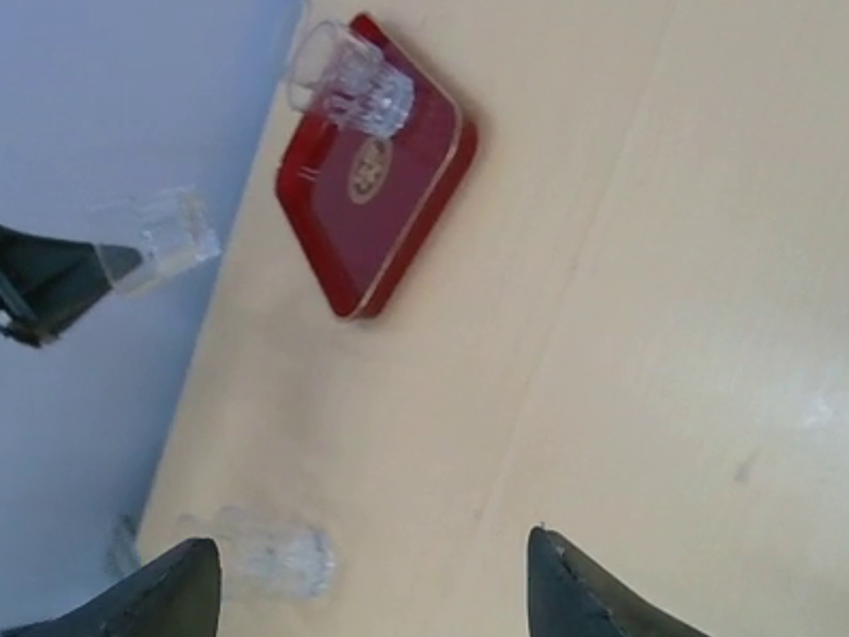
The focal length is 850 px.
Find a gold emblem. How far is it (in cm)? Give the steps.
Location: (371, 163)
Endpoints: (357, 204), (379, 139)
Size in pixels = √((379 - 357)² + (204 - 139)²) = 69 px
Physical size ≈ 5.1 cm
Distance = focal length · physical size / size in pixels = 850 · 5.1 / 69 = 62.8 cm
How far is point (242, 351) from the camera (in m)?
0.781
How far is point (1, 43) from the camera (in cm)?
74.6
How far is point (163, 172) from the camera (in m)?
0.849
